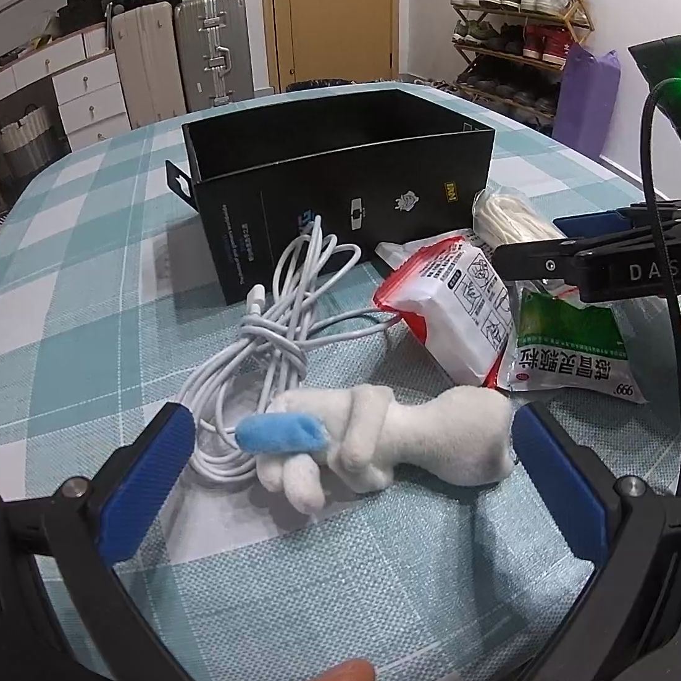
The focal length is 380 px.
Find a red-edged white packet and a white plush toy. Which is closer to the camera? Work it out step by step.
Red-edged white packet: pixel (447, 292), depth: about 14.6 cm
White plush toy: pixel (457, 434), depth: about 12.2 cm
Comparison: 12.2 < 14.6
Closer to the camera: white plush toy
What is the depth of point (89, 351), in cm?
17.4
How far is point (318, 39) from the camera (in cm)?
201.7
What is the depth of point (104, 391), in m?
0.156
